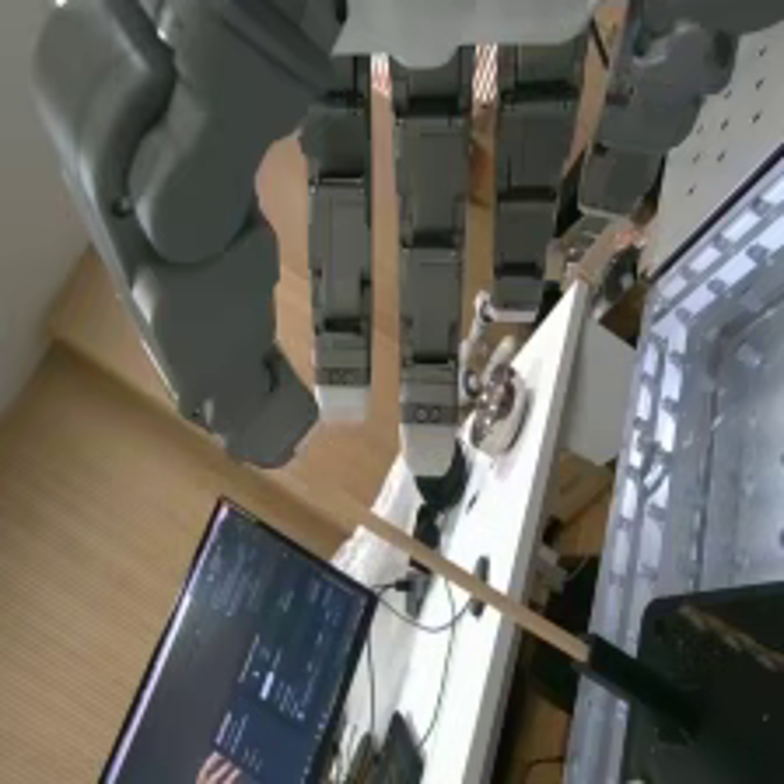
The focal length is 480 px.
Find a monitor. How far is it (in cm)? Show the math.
Position in the image: (250, 677)
Edges: (163, 640), (337, 714)
Size in the image = sqrt((337 - 163)^2 + (714 - 640)^2) = 189 px
True size: about 32.1 cm
Depth = focal length * true size / size in the image = 480 * 32.1 / 189 = 81.5 cm
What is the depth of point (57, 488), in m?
2.507
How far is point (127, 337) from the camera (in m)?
2.507
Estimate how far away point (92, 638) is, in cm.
238.4
